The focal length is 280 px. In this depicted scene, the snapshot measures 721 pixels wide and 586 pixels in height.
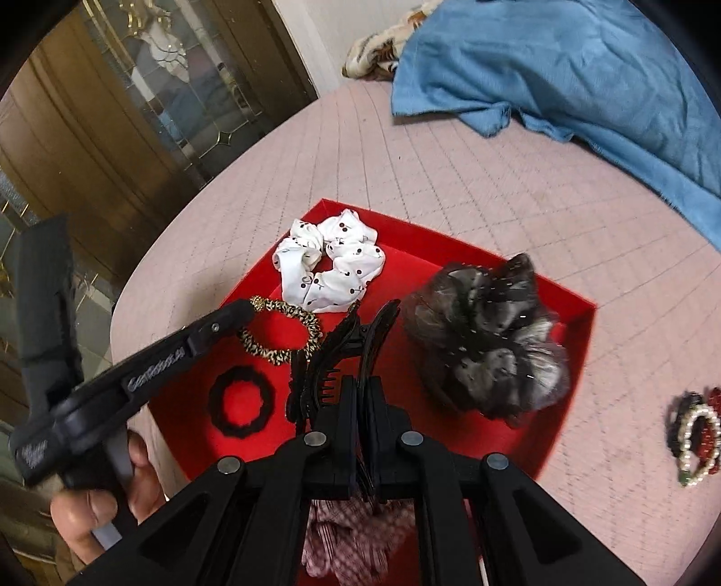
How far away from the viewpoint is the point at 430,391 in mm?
144

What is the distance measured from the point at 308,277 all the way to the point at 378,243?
0.074 meters

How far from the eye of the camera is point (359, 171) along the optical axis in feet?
1.008

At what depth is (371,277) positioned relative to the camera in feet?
0.659

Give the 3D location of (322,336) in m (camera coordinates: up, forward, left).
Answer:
(-0.019, 0.195, 0.023)

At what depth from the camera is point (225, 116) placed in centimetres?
67.0

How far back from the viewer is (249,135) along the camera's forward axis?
0.773 m

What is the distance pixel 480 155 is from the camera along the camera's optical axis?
0.270 m

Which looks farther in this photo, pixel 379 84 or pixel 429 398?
pixel 379 84

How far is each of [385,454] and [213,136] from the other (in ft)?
3.224

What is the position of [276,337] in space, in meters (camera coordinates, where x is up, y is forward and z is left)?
(-0.021, 0.207, 0.061)

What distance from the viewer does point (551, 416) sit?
0.113m

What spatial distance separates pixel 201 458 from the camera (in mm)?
158

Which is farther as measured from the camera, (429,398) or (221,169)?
(221,169)

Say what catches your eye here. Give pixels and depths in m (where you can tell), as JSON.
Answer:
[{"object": "blue shirt", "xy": [563, 67]}, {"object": "dark sparkly scrunchie", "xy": [491, 347], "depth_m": 0.119}, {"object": "black hair tie", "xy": [241, 401]}, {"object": "leopard-print hair band", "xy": [279, 333]}, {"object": "dark glass-fronted cabinet", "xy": [135, 112]}, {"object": "red tray", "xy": [581, 324], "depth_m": 0.131}]

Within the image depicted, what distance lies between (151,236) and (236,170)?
1.550 feet

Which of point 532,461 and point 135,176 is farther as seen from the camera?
point 135,176

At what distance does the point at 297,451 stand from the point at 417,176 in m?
0.290
